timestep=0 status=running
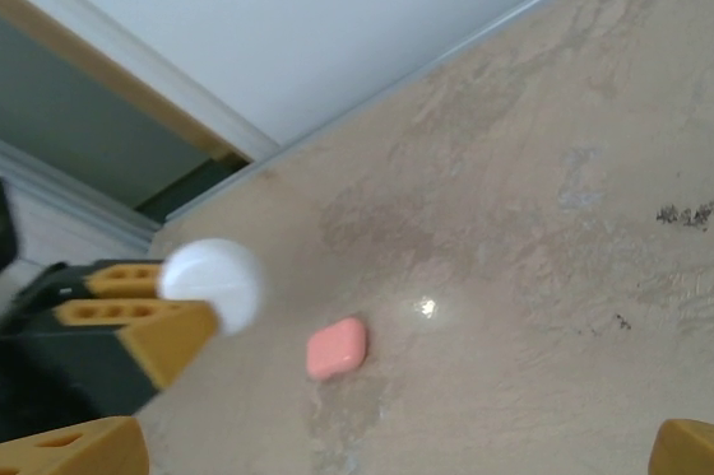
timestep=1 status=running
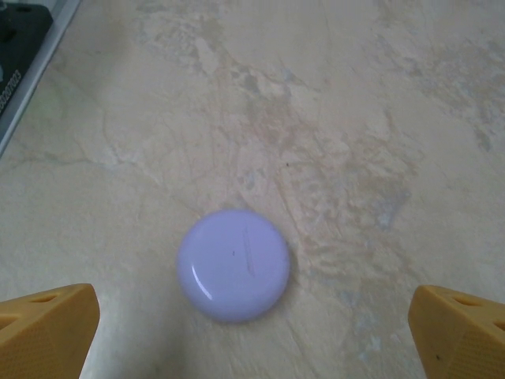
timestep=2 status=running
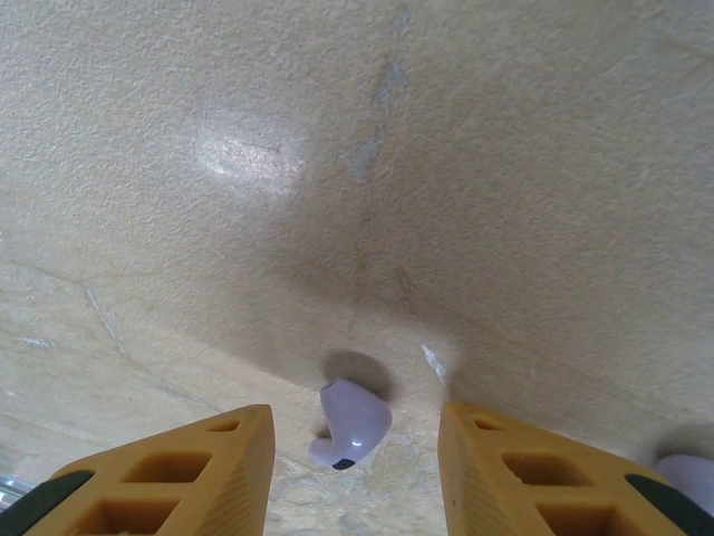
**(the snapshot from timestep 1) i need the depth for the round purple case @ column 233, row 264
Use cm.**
12.8 cm

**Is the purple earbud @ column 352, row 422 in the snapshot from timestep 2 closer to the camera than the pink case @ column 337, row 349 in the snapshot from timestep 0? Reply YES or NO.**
YES

